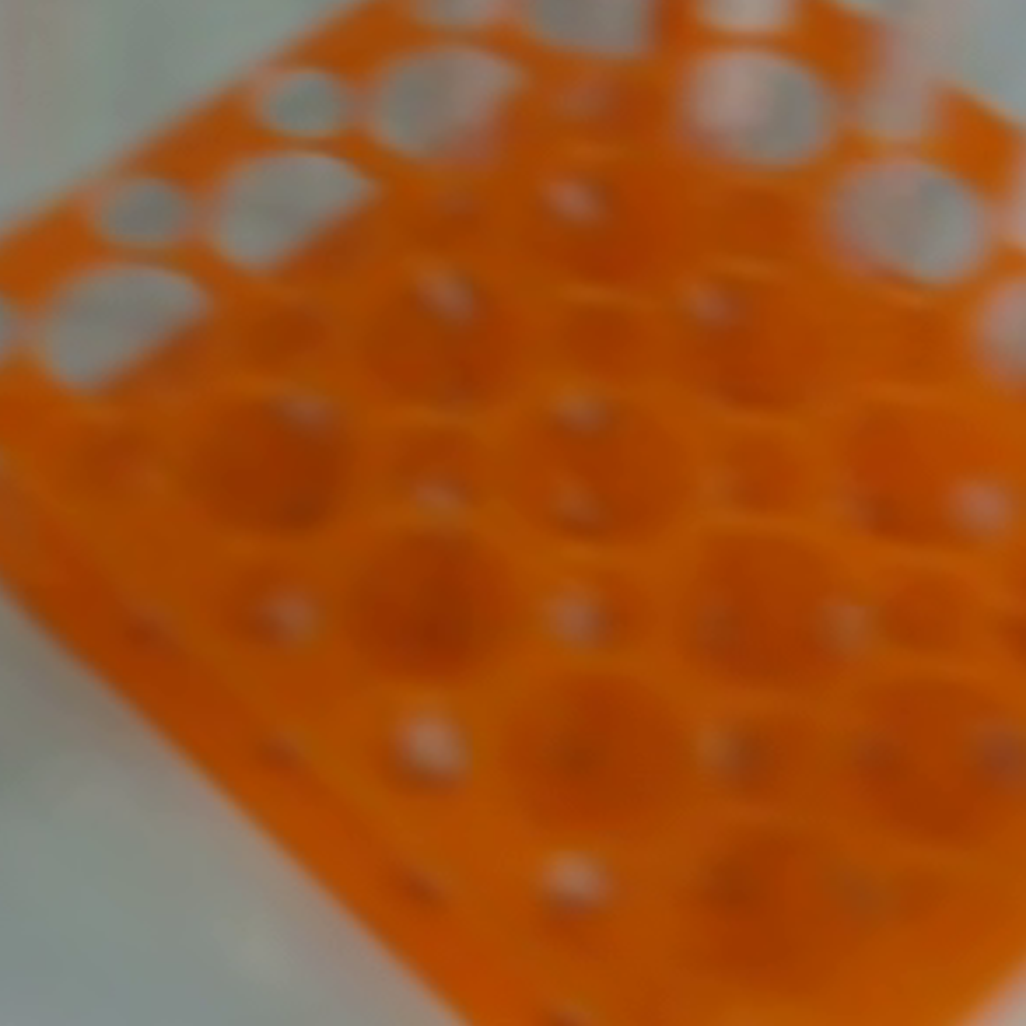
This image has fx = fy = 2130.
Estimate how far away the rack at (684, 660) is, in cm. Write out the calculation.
True size ≈ 17.5 cm
Edge pixels: (278, 838), (981, 105)
Apparent size = √((981 - 278)² + (838 - 105)²) = 1016 px
Distance = focal length · true size / apparent size = 2130 · 17.5 / 1016 = 36.7 cm
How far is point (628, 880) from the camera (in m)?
0.317
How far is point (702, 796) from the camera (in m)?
0.324
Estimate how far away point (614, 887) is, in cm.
31.7
